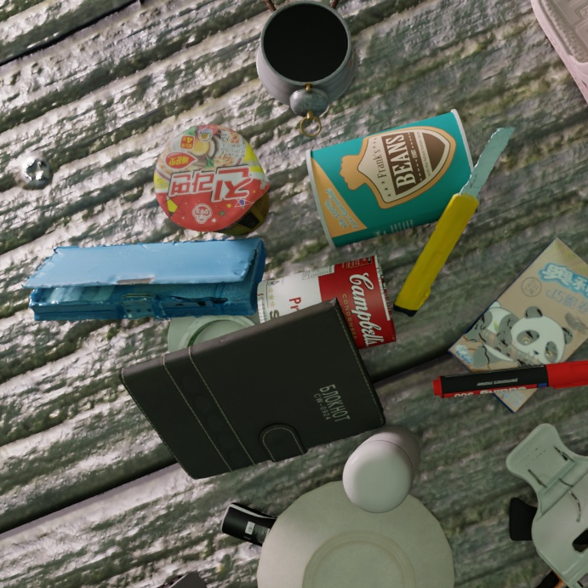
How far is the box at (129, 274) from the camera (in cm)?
77.9
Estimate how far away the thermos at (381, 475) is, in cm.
66.3
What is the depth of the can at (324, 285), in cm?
75.2
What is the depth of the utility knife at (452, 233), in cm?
71.6
